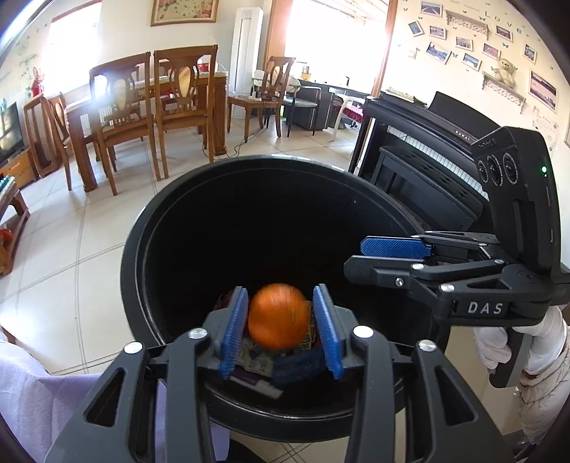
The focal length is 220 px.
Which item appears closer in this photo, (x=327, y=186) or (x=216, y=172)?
(x=216, y=172)

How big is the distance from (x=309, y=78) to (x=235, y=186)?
308.0 centimetres

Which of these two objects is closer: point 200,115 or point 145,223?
point 145,223

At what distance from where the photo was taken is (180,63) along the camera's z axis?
3.116 ft

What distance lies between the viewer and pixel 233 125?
2.531 m

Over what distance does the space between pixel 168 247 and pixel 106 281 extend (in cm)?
101.8

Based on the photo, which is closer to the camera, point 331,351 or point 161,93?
point 331,351

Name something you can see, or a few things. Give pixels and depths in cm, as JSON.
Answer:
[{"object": "black bin", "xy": [142, 249], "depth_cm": 13.2}]

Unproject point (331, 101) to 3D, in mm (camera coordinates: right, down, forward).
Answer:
(721, -1914, 2593)

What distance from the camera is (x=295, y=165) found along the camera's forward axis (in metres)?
0.268

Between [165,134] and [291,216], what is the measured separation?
2620 mm

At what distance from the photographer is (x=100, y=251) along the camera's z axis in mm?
927

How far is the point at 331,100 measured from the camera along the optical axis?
2570 mm

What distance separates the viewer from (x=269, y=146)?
214.5 cm

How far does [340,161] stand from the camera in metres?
2.106

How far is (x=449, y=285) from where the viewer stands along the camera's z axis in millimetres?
86

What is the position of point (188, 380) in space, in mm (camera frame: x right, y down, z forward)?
(-27, 41, 51)

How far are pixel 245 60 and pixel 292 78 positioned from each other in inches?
41.29
